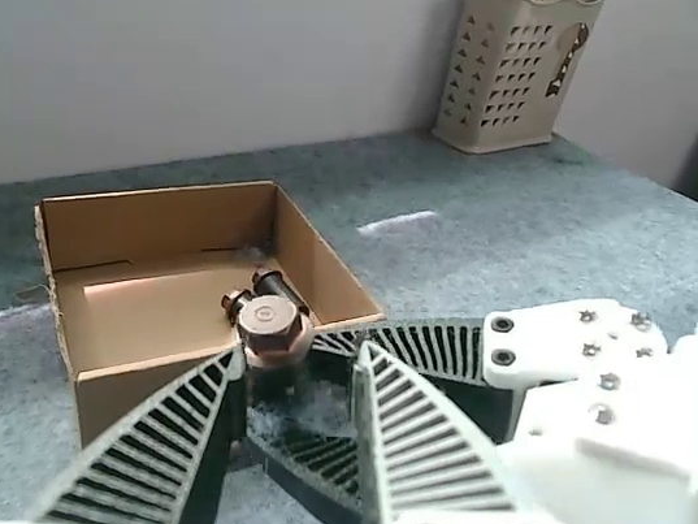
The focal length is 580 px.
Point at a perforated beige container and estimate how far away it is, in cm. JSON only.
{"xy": [519, 46], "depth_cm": 56.9}
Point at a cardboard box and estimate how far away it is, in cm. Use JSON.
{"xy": [143, 263], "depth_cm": 39.4}
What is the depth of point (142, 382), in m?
0.254
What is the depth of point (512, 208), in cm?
53.8
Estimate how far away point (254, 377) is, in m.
0.151
